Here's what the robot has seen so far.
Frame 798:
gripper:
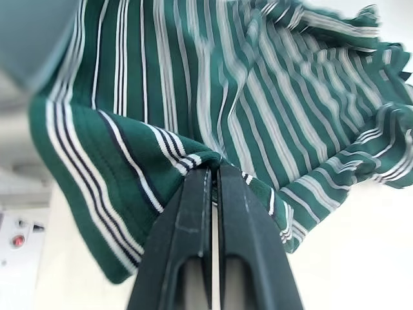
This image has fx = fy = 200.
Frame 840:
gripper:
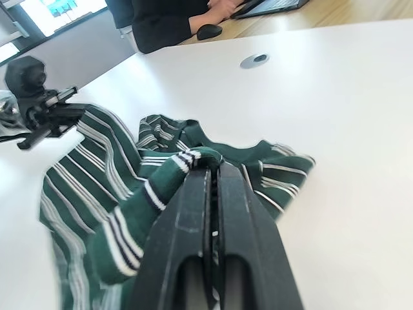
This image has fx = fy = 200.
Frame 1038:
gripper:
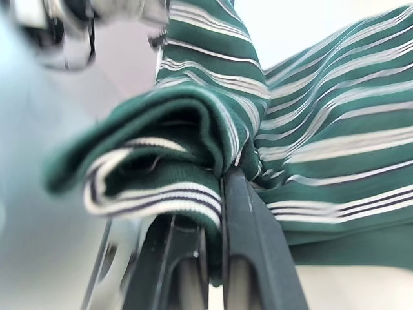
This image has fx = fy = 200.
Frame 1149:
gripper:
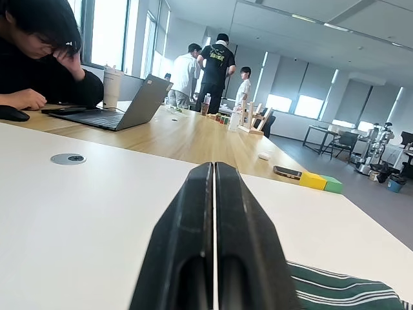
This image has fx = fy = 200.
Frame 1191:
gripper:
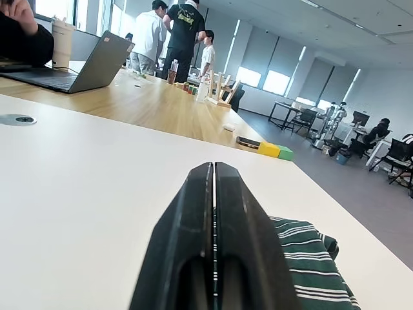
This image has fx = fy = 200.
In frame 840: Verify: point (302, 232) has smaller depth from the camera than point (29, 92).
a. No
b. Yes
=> b
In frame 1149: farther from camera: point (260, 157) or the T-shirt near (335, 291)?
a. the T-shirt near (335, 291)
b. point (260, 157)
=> b
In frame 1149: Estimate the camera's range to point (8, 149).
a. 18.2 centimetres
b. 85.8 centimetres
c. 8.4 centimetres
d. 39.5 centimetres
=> d
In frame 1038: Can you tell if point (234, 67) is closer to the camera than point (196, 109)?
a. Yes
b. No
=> b
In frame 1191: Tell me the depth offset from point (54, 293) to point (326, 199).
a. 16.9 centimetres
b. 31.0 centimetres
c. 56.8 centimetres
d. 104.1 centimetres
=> b
